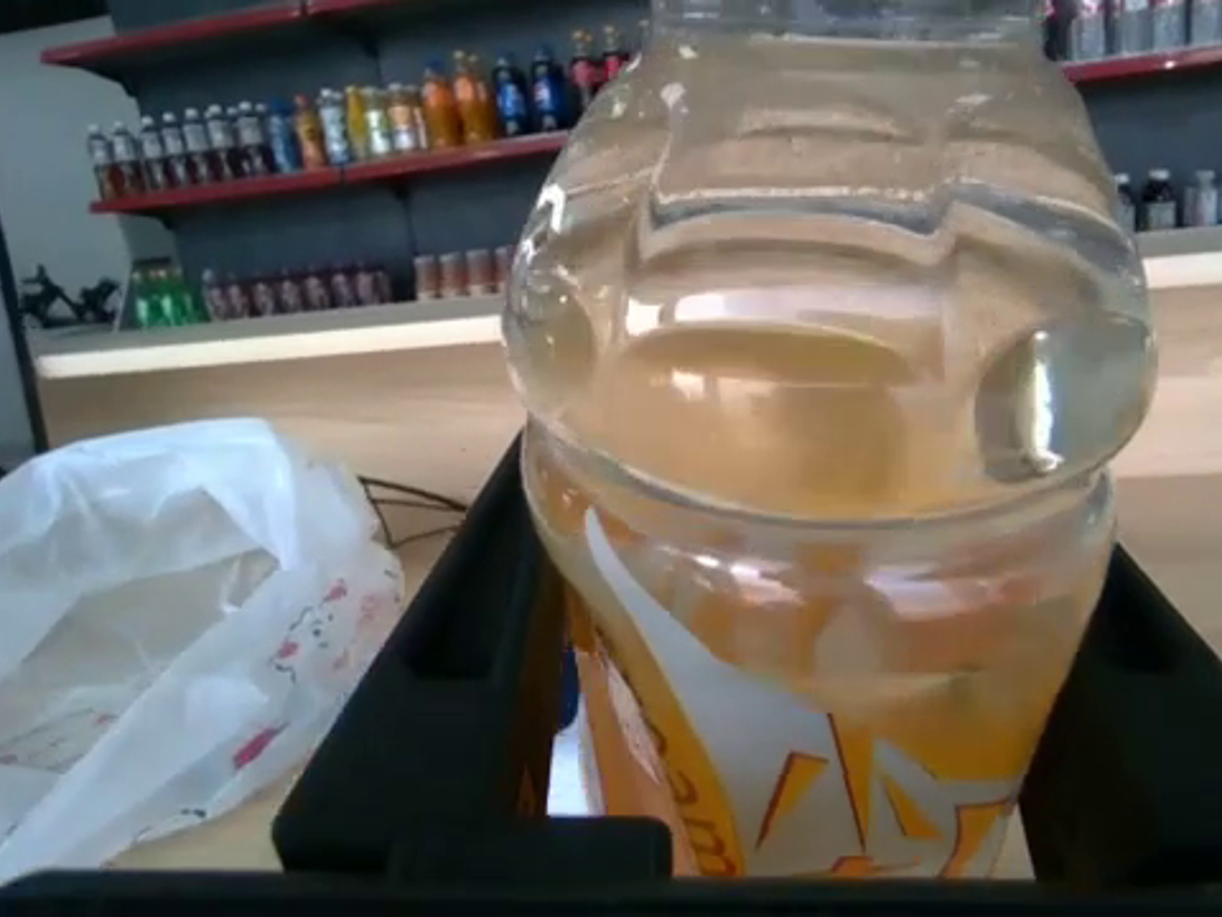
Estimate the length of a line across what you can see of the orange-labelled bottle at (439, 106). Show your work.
Actual size: about 19.1 cm
Endpoints: (432, 65), (447, 145)
Apparent size = sqrt((447 - 432)^2 + (145 - 65)^2) = 81 px
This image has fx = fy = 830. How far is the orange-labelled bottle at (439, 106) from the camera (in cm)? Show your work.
Depth = focal length * actual size / apparent size = 830 * 19.1 / 81 = 195.7 cm
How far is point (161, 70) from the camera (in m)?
2.183
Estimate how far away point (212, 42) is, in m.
2.043
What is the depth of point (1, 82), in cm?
234.8
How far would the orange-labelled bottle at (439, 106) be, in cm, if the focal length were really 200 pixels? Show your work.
Depth = focal length * actual size / apparent size = 200 * 19.1 / 81 = 47.2 cm
